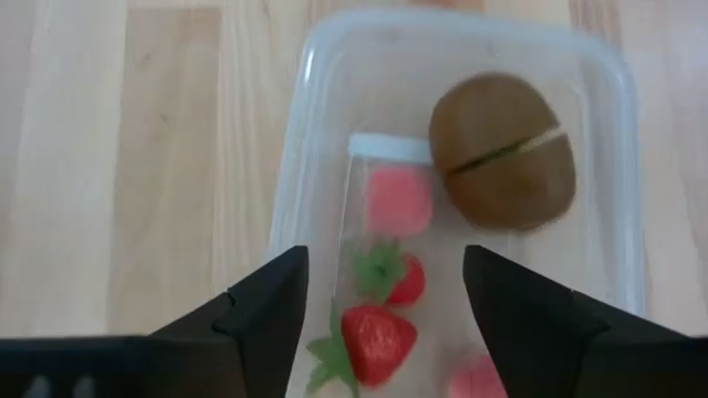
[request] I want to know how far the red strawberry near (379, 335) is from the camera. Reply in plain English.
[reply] Maybe 14.3 cm.
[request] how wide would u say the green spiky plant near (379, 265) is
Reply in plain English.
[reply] It measures about 2.3 cm.
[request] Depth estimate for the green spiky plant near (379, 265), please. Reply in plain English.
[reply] 15.7 cm or so.
